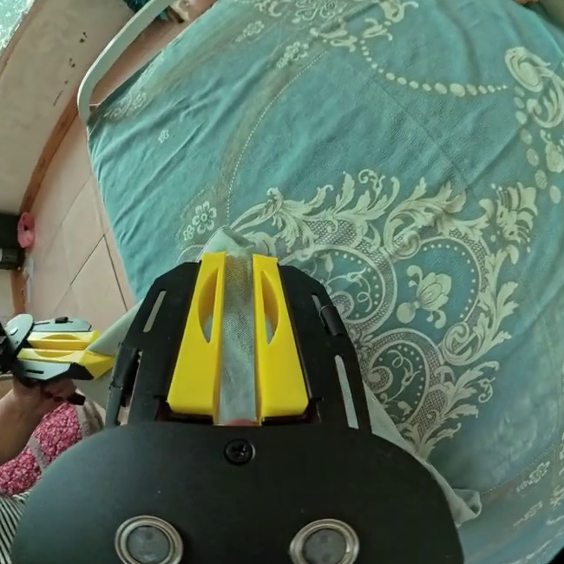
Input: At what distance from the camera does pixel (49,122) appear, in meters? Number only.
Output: 1.641
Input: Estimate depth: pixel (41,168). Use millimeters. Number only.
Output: 2020
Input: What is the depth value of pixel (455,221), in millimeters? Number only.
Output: 239
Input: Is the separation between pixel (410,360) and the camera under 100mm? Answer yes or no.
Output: no
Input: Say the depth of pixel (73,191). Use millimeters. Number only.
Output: 1696
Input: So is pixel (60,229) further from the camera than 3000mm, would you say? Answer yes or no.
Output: no
